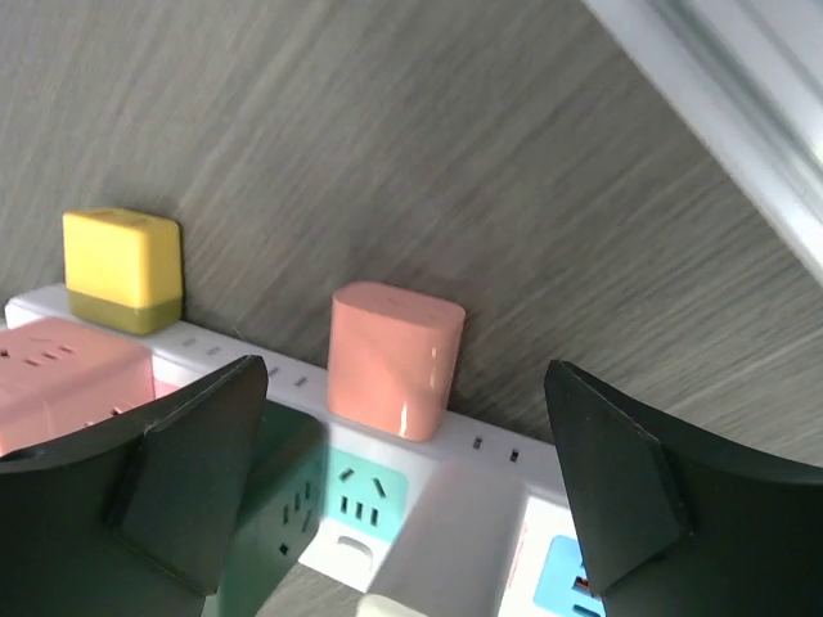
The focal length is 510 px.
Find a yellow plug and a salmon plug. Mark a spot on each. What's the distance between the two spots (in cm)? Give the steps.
Yellow plug: pixel (122, 270), depth ≈ 19.4 cm
Salmon plug: pixel (395, 360), depth ≈ 15.8 cm
Difference across the image ≈ 11.2 cm
Depth difference = 19.4 - 15.8 = 3.6 cm
Total distance = √(difference across the image² + depth difference²) = √(11.2² + 3.6²) = 11.8 cm
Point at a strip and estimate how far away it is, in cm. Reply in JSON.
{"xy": [540, 450], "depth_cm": 17.2}
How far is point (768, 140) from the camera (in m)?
0.131
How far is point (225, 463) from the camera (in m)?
0.117
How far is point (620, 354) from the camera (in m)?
0.161
